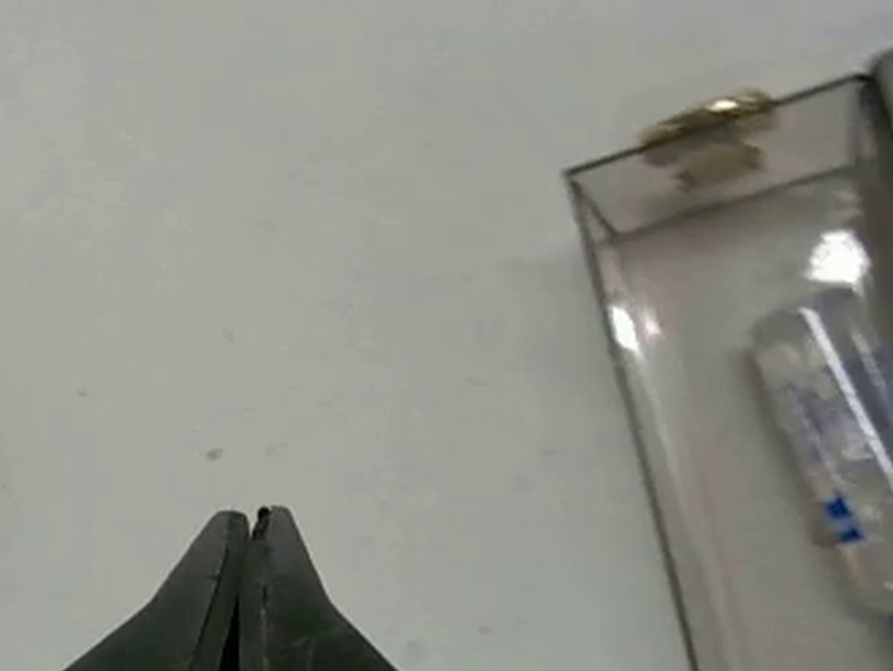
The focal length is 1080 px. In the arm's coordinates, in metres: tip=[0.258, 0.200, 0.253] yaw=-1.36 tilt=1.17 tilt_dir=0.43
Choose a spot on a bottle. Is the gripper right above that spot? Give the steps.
Bottle: pixel (845, 414)
Spot straight below the gripper: (610, 598)
Error right in the image ≈ 0.074 m
Error up in the image ≈ 0.051 m
Image right, in the arm's axes = (cos(yaw), sin(yaw)) = (cos(-1.36), sin(-1.36)) = (0.209, -0.978)
Image up, in the arm's axes = (-sin(yaw), cos(yaw)) = (0.978, 0.209)
Move = error right × image right + error up × image up = 0.074 × (0.209, -0.978) + 0.051 × (0.978, 0.209) = (0.065, -0.062) m
Goal = tip + move = (0.258, 0.200) + (0.065, -0.062) = (0.323, 0.138) m
Distance to move = √(0.065² + (-0.062)²) = 0.090 m
Lined up (within 0.02 m)? 0.090 ≥ 0.02, so no
